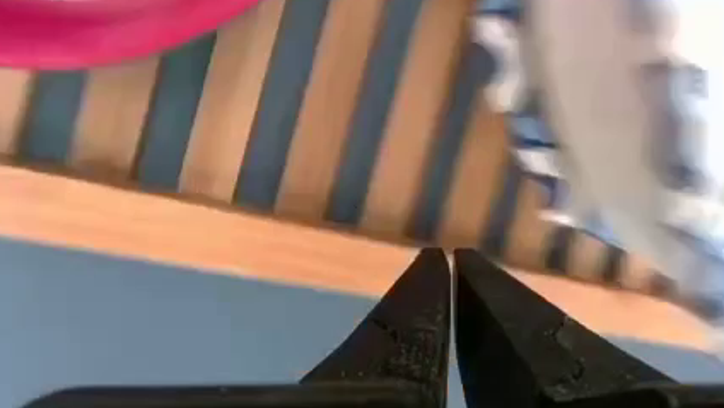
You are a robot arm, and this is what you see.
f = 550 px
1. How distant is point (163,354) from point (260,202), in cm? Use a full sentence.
The real-world distance between point (260,202) and point (163,354) is approximately 4.9 cm.
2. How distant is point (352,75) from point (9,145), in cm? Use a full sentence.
The real-world distance between point (9,145) and point (352,75) is approximately 8.4 cm.
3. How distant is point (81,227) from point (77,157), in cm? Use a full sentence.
The real-world distance between point (77,157) and point (81,227) is approximately 1.7 cm.
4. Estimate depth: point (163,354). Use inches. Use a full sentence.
From the viewpoint of this photo, point (163,354) is 6.1 in away.
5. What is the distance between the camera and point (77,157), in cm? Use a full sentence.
The depth of point (77,157) is 13.7 cm.
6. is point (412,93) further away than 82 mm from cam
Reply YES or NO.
YES
